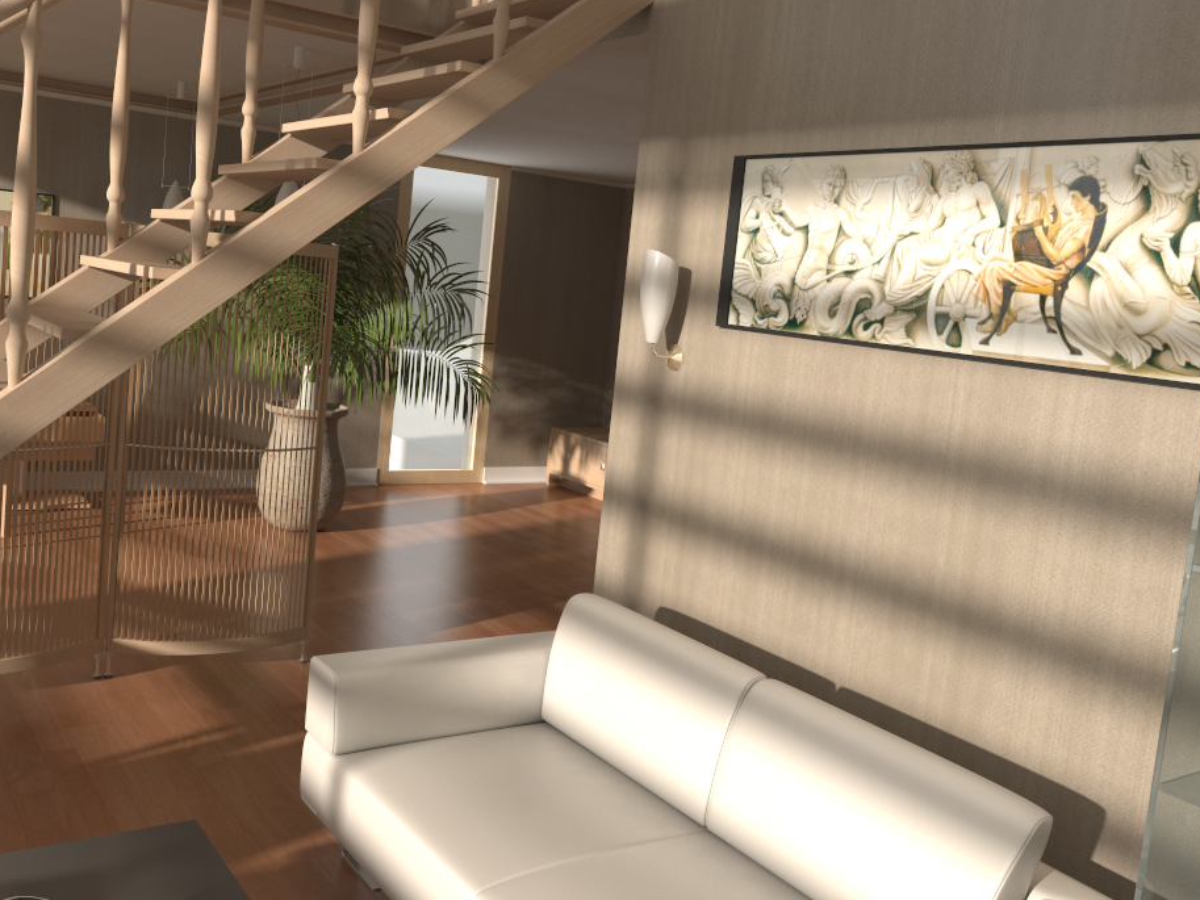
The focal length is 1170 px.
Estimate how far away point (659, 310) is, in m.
3.435
